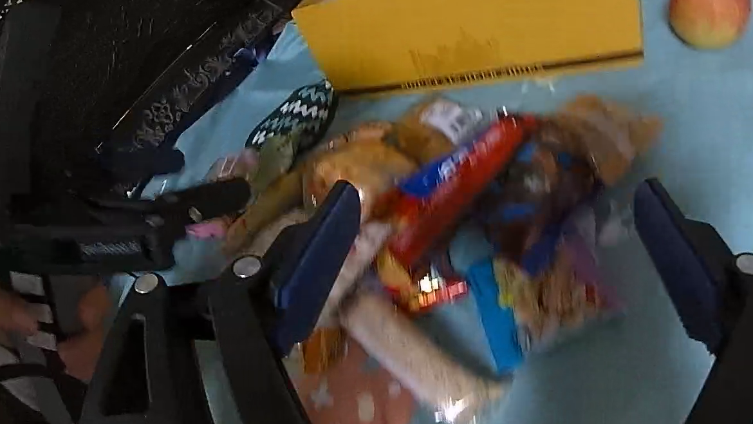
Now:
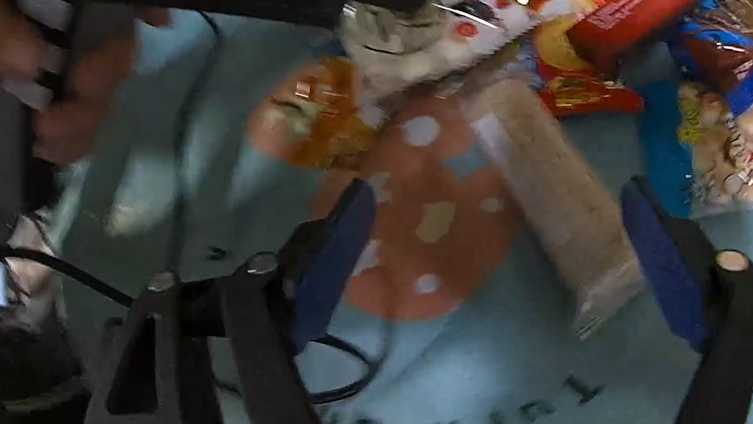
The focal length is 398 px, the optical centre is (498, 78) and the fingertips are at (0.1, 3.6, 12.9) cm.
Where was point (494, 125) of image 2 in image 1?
[368, 343]
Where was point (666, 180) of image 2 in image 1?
[498, 339]
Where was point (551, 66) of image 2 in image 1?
[389, 286]
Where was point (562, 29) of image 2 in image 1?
[389, 253]
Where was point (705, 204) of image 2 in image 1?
[533, 347]
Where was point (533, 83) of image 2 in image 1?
[387, 301]
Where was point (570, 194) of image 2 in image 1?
[423, 377]
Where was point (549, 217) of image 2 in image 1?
[417, 392]
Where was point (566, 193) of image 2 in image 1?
[420, 376]
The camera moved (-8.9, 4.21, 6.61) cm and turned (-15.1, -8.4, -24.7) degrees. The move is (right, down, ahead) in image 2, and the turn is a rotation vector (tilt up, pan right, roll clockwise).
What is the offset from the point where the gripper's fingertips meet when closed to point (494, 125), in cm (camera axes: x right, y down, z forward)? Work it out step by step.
In image 1: (368, 343)
Lens distortion: too large to triangulate
Depth by eye ≈ 15.5 cm
Right of the camera = (x - centre x) · depth / focal length = (494 - 498) · 15.5 / 398 = -0.2 cm
Down from the camera = (y - centre y) · depth / focal length = (125 - 78) · 15.5 / 398 = 1.8 cm
Offset = (right, down, depth) - fingertips = (-0.2, 1.8, 15.5) - (0.1, 3.6, 12.9) = (-0.3, -1.8, 2.6) cm
Would the fingertips close on that exact spot? no
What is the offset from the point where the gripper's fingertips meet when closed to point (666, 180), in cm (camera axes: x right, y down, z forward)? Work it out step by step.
In image 1: (498, 339)
Lens distortion: too large to triangulate
Depth by eye ≈ 15.0 cm
Right of the camera ≈ 6.9 cm
Down from the camera ≈ 4.2 cm
Offset = (right, down, depth) - fingertips = (6.9, 4.2, 15.0) - (0.1, 3.6, 12.9) = (6.8, 0.6, 2.1) cm
Would the fingertips close on that exact spot? no
